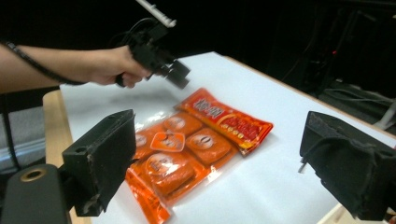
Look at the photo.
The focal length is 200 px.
Estimate how far from the lens the spot at (379,94) is. Measure in cm. Digits only.
Answer:
177.2
In this picture, how far from the camera is the red snack packet at (229,119)? Measure in cm. Digits only.
Answer:
39.2
Does the spot at (155,196) lie farther from the camera than the spot at (279,159)? Return a boolean.
Answer:
False
